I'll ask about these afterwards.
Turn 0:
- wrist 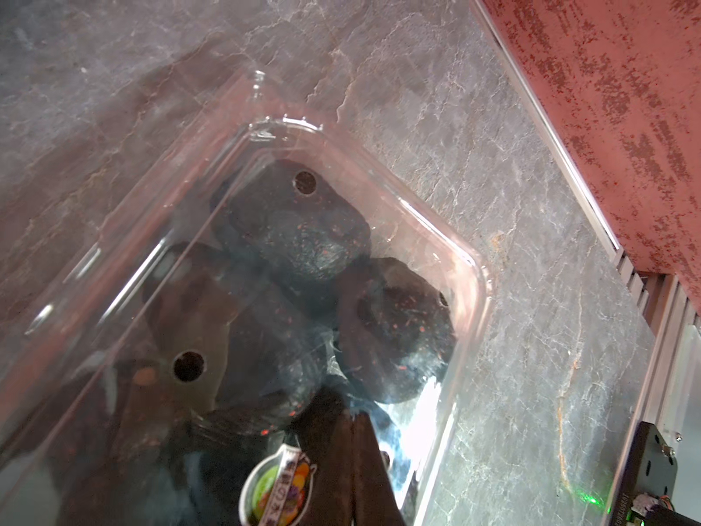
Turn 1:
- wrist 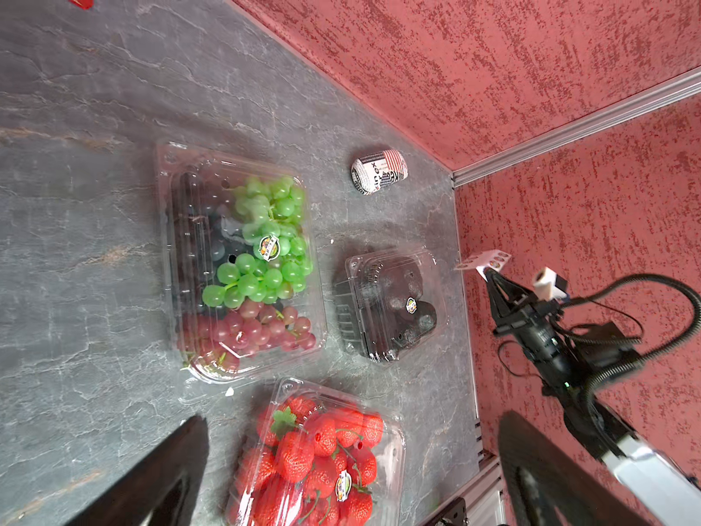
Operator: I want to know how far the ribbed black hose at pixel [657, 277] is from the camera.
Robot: 52.8 cm.
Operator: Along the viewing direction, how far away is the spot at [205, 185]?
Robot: 27.4 cm.
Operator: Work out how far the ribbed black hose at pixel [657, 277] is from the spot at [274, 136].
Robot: 70.1 cm.
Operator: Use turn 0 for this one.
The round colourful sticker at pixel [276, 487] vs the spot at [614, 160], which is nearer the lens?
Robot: The round colourful sticker at pixel [276, 487].
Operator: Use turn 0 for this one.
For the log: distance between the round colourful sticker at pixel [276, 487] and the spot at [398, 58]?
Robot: 28.1 cm.
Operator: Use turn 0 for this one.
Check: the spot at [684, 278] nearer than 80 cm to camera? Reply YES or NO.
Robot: YES.
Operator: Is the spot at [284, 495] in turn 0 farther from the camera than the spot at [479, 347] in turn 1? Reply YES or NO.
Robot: NO.
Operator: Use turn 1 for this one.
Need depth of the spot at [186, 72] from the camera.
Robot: 34.8 cm.
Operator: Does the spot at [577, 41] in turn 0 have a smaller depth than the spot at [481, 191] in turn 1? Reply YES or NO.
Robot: YES.
